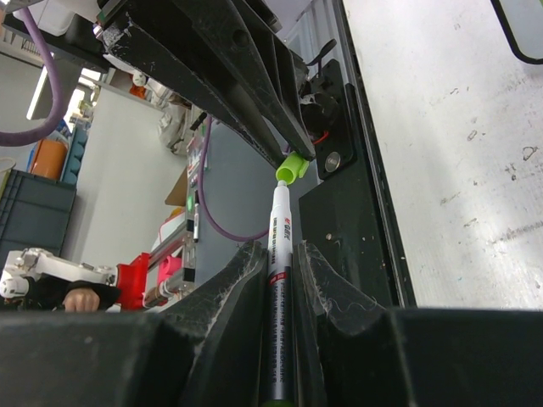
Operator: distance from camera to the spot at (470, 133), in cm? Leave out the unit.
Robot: 36.3
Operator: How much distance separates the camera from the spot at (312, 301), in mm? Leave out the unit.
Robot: 85
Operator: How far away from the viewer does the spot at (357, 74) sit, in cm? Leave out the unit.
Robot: 54.5
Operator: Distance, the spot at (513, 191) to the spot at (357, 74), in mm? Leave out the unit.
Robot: 306
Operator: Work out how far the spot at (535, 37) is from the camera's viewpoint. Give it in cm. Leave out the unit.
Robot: 28.9
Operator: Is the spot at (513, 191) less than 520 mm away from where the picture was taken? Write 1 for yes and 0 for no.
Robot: 1
